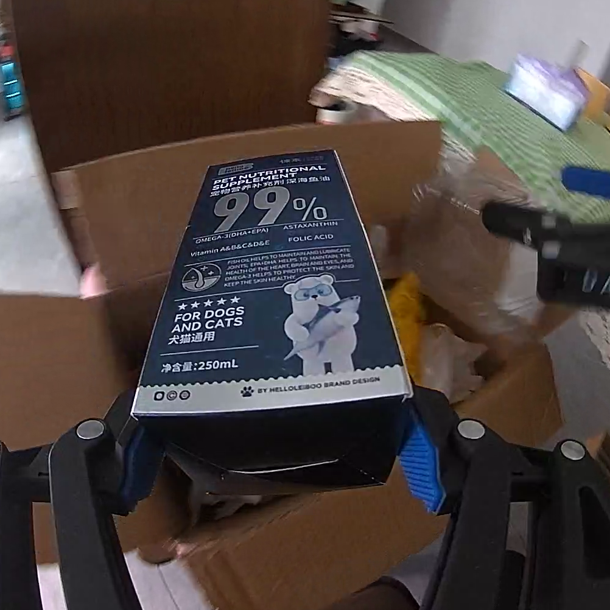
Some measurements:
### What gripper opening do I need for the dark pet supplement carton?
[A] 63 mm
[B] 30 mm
[A] 63 mm

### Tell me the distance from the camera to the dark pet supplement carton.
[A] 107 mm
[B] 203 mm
[A] 107 mm

